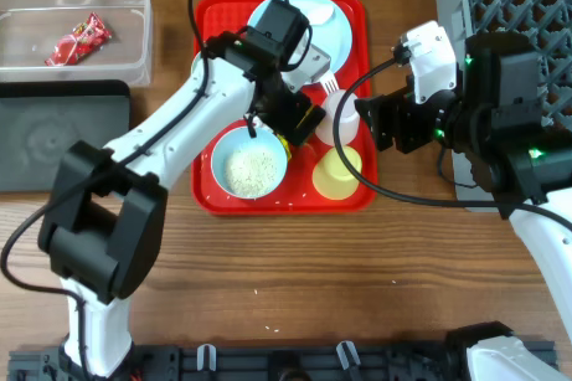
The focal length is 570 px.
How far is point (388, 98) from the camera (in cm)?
63.4
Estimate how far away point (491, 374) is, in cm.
62.8
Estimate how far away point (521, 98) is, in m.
0.52
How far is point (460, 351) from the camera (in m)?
0.69
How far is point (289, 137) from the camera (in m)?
0.79
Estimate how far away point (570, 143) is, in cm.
49.0
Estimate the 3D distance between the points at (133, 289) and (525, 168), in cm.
36.2
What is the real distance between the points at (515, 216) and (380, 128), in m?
0.19
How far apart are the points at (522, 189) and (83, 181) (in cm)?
36.5
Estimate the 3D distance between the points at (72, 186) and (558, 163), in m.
0.41
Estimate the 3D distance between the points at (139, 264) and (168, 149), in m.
0.10
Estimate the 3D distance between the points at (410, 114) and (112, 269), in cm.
35.6
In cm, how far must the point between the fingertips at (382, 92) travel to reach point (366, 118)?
5.5
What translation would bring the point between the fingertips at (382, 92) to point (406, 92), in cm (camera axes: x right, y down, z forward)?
0.7, 1.1, -9.3
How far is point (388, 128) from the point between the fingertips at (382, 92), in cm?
9.4
